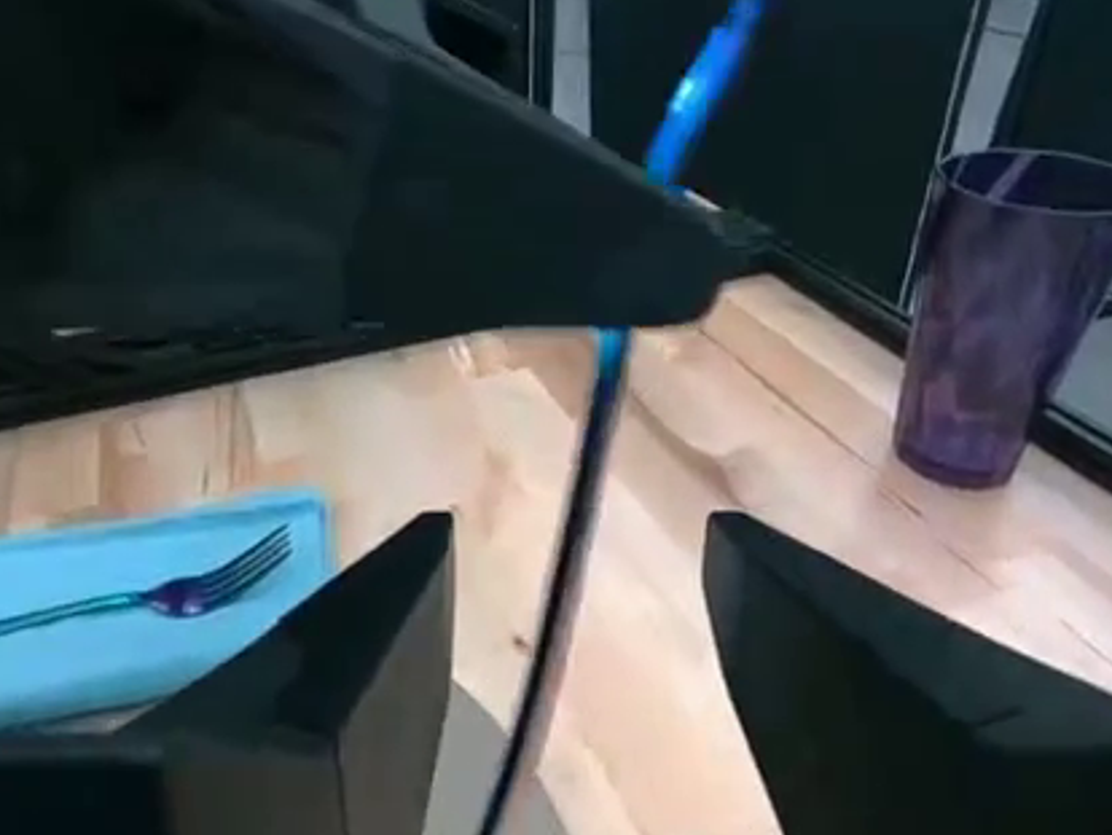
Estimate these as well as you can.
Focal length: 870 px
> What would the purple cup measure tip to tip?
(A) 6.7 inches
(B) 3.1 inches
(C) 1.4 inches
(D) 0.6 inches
A
